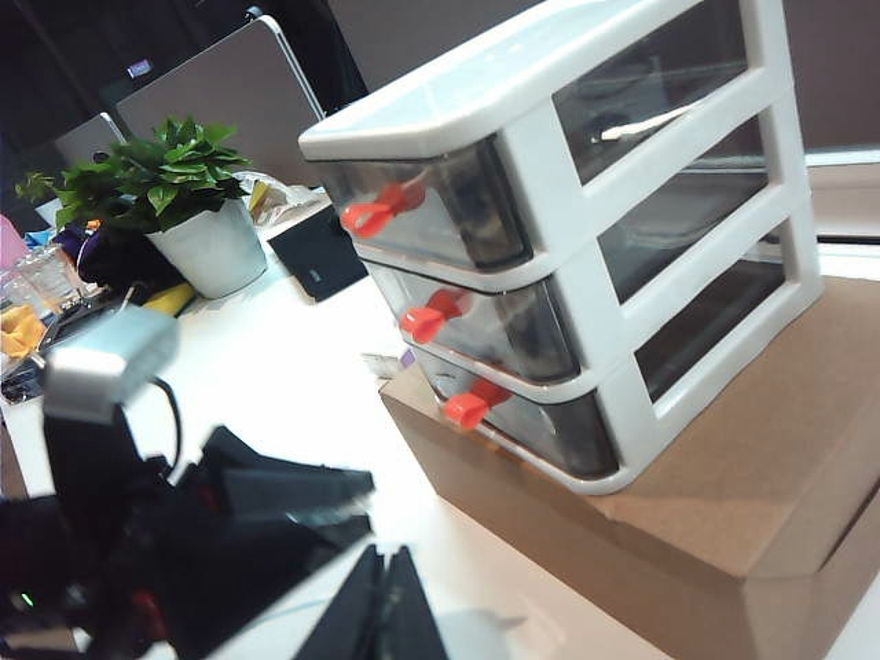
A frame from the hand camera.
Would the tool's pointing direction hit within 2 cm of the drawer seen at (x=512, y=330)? No.
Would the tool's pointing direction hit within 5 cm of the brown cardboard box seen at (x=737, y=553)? No.
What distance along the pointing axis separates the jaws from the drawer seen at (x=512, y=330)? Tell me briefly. Roughly 13.0 cm ahead of the tips.
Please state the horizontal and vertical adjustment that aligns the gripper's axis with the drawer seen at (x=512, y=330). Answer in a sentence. The in-plane displacement from the gripper axis to the drawer seen at (x=512, y=330) amounts to 2.9 cm to the right and 3.7 cm down.
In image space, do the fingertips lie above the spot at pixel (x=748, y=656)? Yes.
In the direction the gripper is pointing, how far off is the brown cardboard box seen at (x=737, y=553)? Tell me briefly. Estimated 7.6 cm.
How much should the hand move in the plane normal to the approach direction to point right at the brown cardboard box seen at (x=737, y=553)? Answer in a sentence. It's 10.2 cm to the right and 8.8 cm down.
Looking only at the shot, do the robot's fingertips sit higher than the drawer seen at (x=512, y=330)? No.
